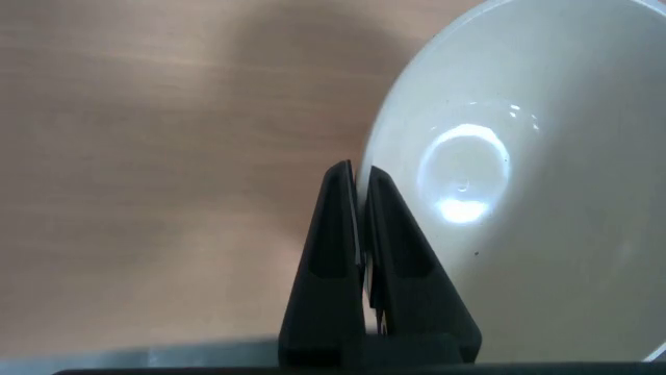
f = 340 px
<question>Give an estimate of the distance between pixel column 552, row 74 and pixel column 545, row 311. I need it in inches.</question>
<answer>Roughly 4.3 inches.</answer>
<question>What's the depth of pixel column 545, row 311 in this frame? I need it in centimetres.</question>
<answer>Roughly 16.0 centimetres.</answer>
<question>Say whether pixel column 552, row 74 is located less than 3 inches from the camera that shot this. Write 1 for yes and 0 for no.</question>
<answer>0</answer>
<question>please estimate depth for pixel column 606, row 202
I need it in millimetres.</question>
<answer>Roughly 160 millimetres.</answer>
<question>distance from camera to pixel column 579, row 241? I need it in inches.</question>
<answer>Roughly 6.5 inches.</answer>
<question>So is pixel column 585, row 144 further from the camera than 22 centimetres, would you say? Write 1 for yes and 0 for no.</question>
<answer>0</answer>
